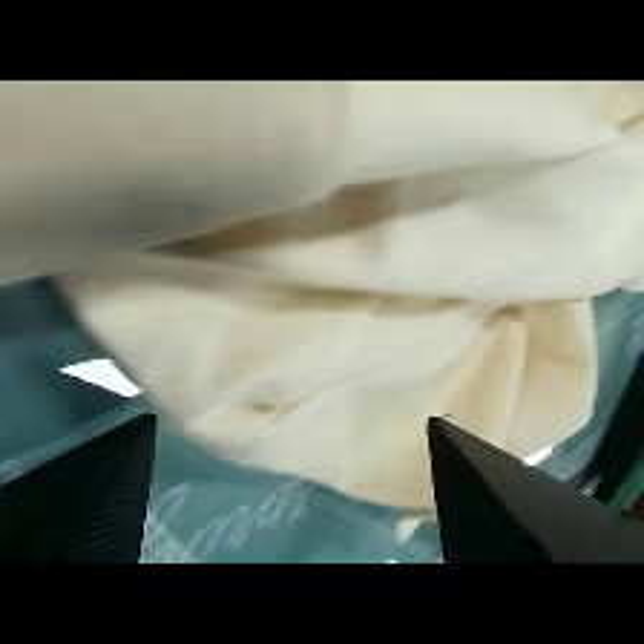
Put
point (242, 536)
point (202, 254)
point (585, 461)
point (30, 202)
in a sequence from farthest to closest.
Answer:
point (585, 461) → point (242, 536) → point (202, 254) → point (30, 202)

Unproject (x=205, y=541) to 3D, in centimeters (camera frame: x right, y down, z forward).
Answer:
(-3.0, 6.7, 22.2)

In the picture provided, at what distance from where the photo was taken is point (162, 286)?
0.16m

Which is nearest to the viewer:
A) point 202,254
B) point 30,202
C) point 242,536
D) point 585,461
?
point 30,202

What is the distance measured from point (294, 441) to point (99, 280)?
10.5cm

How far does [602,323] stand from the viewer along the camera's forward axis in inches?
18.18

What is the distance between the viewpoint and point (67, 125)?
0.13 meters

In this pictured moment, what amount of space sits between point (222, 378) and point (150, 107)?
7.9cm

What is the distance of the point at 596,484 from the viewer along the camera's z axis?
688mm

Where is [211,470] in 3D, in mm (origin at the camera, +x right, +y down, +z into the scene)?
(-27, 41, 209)

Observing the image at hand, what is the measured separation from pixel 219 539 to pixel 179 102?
14.4 cm

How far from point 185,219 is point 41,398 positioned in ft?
0.17

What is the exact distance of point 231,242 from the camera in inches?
6.88

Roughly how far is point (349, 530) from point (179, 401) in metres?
0.14

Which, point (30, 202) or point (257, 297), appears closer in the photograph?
point (30, 202)

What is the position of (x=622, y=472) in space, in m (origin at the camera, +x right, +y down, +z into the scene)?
(0.316, 0.137, 0.678)

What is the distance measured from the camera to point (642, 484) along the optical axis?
68.5 centimetres

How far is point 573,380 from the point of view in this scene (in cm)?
32.2

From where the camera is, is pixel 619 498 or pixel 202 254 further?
pixel 619 498

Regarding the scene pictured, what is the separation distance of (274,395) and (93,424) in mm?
63

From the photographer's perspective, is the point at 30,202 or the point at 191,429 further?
the point at 191,429

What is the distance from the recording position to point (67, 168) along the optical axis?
13.3cm

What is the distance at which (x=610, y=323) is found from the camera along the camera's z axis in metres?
0.48
